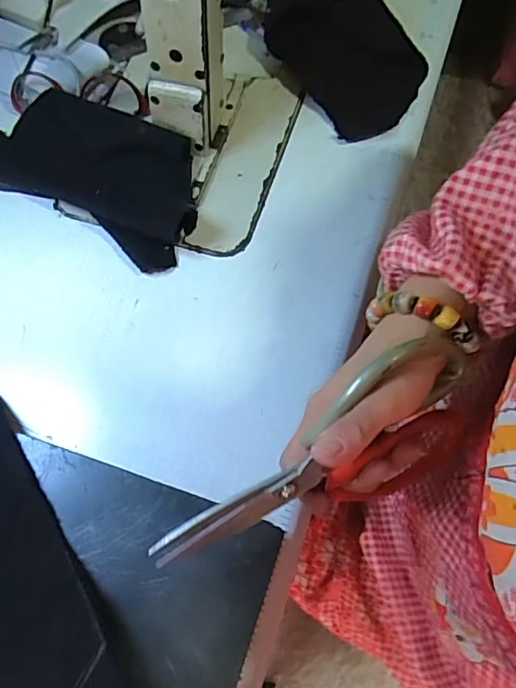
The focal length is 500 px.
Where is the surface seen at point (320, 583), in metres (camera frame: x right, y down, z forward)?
(0.051, 0.210, 0.428)

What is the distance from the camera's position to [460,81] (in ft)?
5.027

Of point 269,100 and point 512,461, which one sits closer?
point 512,461

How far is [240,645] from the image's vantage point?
0.956ft

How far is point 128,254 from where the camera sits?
1.383 feet

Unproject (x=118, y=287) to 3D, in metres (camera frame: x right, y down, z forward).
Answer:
(-0.121, -0.045, 0.419)

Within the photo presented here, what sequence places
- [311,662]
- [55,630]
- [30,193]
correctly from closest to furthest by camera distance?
1. [55,630]
2. [30,193]
3. [311,662]

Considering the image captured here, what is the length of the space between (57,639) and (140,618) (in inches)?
1.99

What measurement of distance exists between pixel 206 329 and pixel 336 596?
25.1cm

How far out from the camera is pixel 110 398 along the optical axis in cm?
37.3

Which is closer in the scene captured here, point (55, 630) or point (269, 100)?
point (55, 630)

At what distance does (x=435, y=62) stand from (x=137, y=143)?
0.951 feet

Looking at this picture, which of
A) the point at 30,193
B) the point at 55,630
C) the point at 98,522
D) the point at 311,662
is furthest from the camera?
the point at 311,662

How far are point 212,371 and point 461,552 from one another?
205mm

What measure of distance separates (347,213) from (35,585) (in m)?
0.378

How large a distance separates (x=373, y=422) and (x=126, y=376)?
19.6cm

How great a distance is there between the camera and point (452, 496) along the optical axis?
13.24 inches

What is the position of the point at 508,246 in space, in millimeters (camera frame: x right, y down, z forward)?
(133, -50, 310)

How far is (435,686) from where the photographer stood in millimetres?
381

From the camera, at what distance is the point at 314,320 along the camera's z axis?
41.6cm

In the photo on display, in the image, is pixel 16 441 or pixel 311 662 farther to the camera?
pixel 311 662

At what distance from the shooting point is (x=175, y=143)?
17.52 inches

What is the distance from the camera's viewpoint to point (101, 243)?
43.8cm
